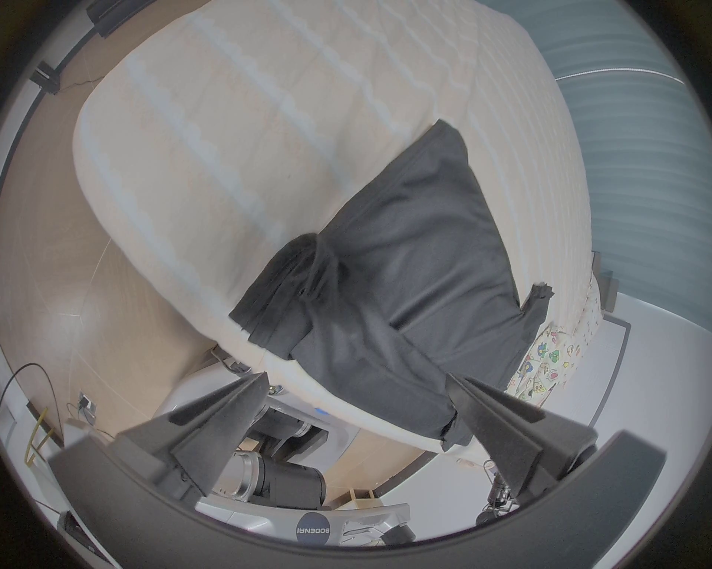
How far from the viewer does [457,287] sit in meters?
0.22

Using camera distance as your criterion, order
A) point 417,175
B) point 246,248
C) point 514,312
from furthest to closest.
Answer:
1. point 514,312
2. point 417,175
3. point 246,248

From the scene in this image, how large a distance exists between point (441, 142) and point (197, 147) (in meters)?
0.22

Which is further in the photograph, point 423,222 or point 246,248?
point 423,222

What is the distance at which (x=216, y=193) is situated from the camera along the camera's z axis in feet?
0.40

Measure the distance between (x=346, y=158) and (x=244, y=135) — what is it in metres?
0.09

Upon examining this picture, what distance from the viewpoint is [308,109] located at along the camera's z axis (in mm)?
127

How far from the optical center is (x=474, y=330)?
26.4 cm

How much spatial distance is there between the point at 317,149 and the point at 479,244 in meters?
0.22

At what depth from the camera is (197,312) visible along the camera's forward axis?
140mm

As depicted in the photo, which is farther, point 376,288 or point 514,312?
point 514,312

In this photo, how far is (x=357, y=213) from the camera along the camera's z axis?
0.499 feet

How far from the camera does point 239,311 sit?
0.14 m

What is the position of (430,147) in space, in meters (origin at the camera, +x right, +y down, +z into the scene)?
(0.073, -0.133, 0.155)

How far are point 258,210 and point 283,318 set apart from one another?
0.288ft

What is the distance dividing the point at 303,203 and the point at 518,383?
683 millimetres

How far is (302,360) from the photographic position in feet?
0.55

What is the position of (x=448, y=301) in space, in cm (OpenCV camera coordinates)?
(11.4, 2.0, 22.0)

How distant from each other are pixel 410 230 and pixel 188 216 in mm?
191

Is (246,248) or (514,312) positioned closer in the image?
(246,248)

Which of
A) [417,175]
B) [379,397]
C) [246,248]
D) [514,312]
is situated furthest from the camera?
[514,312]

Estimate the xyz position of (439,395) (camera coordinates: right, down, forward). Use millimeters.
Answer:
(139, 181, 273)

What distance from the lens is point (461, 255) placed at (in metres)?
0.21
